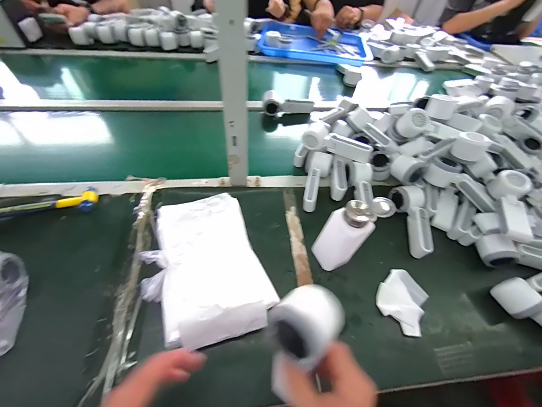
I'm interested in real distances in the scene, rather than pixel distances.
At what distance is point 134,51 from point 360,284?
1.197 m

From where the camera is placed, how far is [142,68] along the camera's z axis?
3.725 ft

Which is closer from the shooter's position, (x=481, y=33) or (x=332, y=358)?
(x=332, y=358)

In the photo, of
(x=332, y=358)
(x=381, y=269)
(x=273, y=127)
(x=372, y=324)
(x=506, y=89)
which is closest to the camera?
(x=332, y=358)

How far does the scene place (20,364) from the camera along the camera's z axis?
0.429m

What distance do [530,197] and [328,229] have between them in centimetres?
51.7

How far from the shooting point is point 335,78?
106.8 cm

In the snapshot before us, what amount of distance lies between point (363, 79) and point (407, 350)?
107.6 cm

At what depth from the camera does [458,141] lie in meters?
0.558

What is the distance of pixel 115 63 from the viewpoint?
42.59 inches

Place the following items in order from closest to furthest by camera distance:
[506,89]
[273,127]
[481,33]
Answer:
[273,127] < [506,89] < [481,33]

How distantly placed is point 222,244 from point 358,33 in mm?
1305

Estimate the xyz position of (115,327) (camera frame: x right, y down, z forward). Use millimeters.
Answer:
(-251, 200, 400)

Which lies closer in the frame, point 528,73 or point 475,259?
point 475,259

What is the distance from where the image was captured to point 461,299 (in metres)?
0.486

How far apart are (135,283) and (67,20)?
42.67 inches

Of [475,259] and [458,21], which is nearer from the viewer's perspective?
[475,259]

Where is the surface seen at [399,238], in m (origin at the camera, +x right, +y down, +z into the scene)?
(0.285, 0.077, 0.547)

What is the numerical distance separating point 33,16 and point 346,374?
149.2 centimetres

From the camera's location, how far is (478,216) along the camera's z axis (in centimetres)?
52.8

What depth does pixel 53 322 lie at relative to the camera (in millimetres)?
466

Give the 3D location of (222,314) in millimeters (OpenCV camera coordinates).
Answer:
(-74, 168, 375)

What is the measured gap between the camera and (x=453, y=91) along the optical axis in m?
0.679
